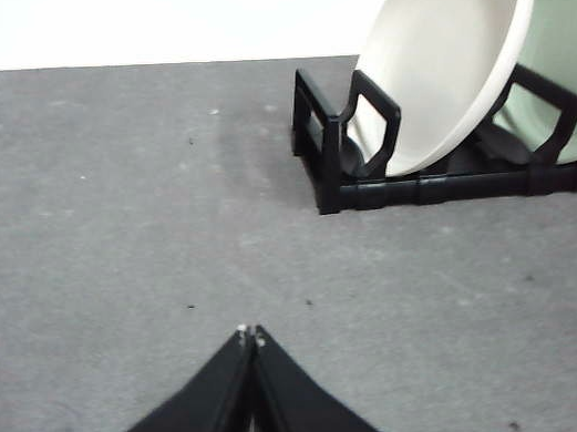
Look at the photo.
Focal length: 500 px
- To line up with the gripper, should the plate @ (443,45) travel right or left across the picture?
- Left
- On the screen, to get to the rack @ (492,163), which vertical direction does the plate @ (443,45) need to take?
- Down
- To align with the stationary gripper, must the rack @ (492,163) move right?
- No
- Would the fingertips overshoot the level of the plate @ (443,45) were the gripper moved 20 cm forward along its axis?
- No
- Is 20 cm forward too far, in the sense that the gripper's fingertips would go past the rack @ (492,163)?
- No
